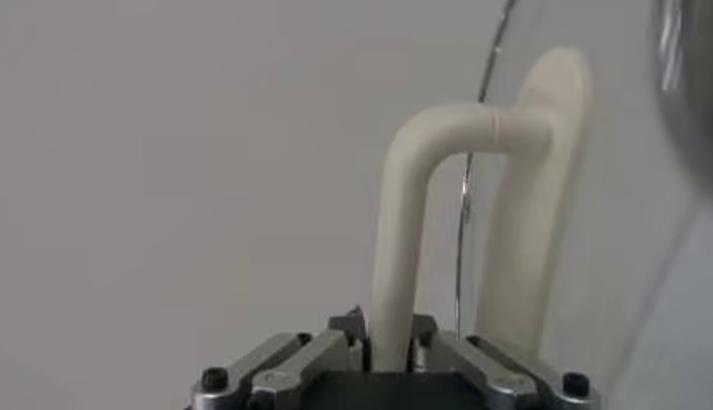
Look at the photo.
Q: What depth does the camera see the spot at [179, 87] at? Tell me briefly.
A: 50.3 cm, roughly.
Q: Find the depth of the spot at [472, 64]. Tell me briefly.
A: Depth: 48.8 cm.
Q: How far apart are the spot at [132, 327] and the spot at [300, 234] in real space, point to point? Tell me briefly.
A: 19.3 cm
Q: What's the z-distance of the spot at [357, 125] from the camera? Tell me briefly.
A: Close to 50.5 cm.
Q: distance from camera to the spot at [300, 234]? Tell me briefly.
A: The spot at [300, 234] sits about 54.0 cm away.
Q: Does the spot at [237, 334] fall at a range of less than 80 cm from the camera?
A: yes
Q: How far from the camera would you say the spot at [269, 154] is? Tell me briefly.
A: 51.8 cm from the camera.
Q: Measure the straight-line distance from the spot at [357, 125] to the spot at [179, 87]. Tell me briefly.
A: Straight line: 16.8 cm.
